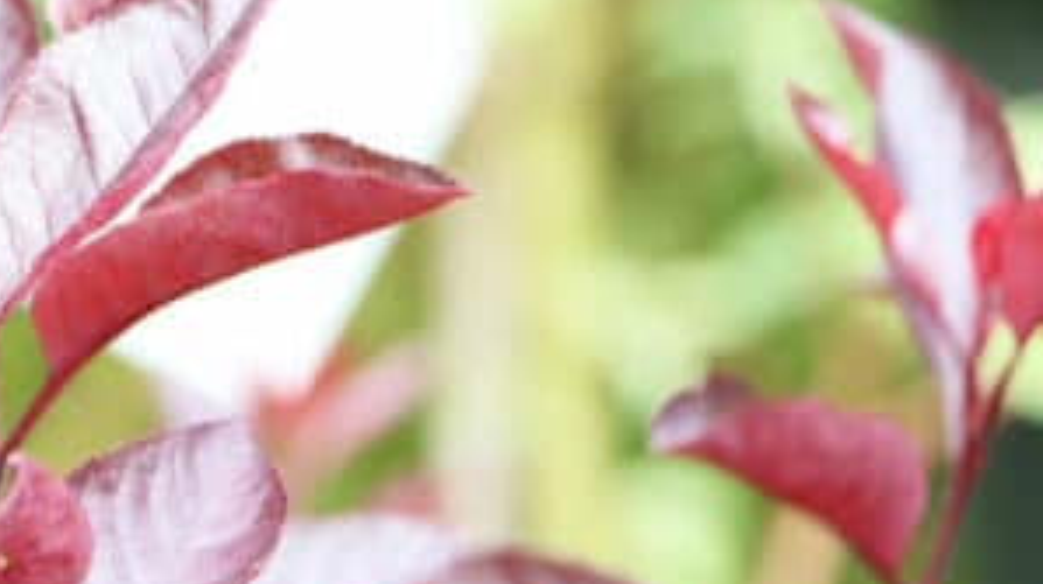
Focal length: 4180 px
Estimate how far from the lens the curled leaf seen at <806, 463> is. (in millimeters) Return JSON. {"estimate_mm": 521}
